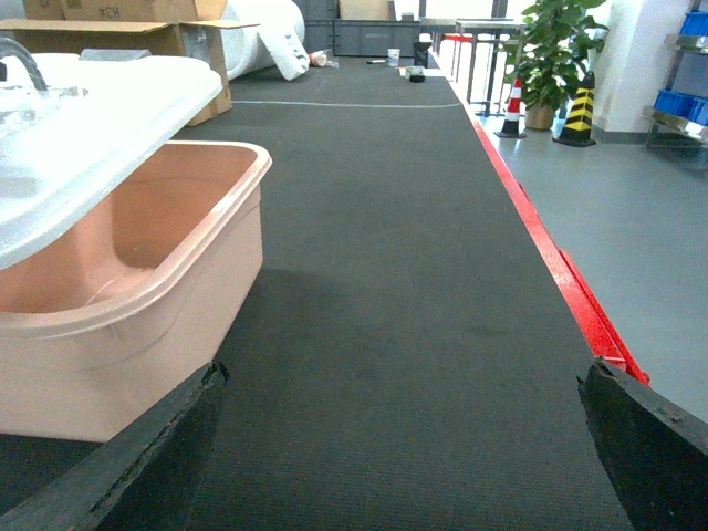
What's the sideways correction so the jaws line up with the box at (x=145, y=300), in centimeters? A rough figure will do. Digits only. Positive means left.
13

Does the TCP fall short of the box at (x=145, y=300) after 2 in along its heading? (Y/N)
Y

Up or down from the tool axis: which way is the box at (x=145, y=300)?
down

